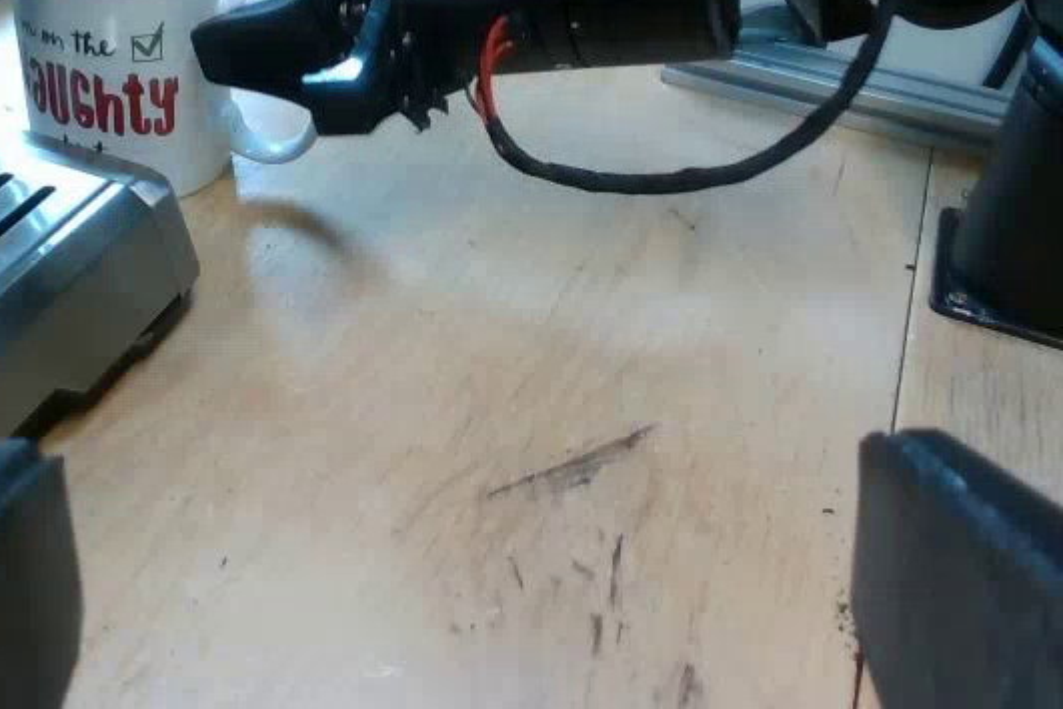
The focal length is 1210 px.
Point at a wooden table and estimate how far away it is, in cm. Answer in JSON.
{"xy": [583, 349], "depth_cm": 44.0}
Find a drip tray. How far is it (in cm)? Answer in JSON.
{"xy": [3, 249], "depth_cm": 36.3}
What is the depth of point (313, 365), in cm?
42.0
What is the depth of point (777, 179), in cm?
54.9
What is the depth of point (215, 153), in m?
0.498
